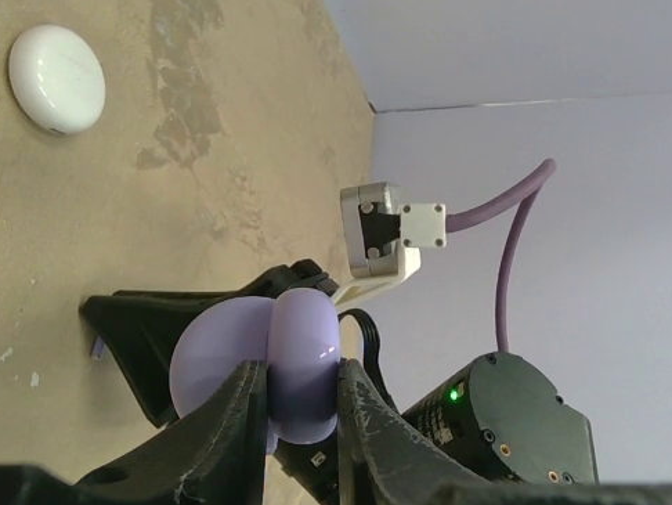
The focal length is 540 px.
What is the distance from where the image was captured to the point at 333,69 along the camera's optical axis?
730 millimetres

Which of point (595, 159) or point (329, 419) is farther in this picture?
point (595, 159)

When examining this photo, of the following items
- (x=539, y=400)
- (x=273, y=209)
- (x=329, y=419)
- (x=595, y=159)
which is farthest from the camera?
(x=595, y=159)

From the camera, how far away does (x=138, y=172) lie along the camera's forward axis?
337 millimetres

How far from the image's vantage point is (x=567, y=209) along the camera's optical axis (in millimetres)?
852

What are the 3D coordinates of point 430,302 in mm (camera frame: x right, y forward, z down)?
(152, 865, 81)

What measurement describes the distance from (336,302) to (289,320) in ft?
0.312

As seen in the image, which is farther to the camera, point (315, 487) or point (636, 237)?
point (636, 237)

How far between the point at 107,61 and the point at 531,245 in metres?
0.702

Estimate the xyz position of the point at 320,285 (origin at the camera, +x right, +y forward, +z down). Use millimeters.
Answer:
(-8, 263, 16)

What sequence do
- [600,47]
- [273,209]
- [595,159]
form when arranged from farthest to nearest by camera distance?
[595,159]
[600,47]
[273,209]

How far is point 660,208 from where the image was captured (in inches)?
32.15

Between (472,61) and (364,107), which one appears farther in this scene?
(364,107)

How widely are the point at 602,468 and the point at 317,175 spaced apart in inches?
22.33

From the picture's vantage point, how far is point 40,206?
26.3 cm

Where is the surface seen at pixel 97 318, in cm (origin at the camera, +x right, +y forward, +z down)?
(-12.6, 28.0, 3.5)

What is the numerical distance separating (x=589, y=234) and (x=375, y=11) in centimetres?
45.9

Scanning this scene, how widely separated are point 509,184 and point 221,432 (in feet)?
2.838

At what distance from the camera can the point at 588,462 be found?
7.79 inches

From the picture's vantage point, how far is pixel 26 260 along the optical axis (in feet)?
0.837

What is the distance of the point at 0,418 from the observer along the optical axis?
0.239 metres

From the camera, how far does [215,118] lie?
1.400ft

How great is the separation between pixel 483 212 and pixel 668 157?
2.536 ft
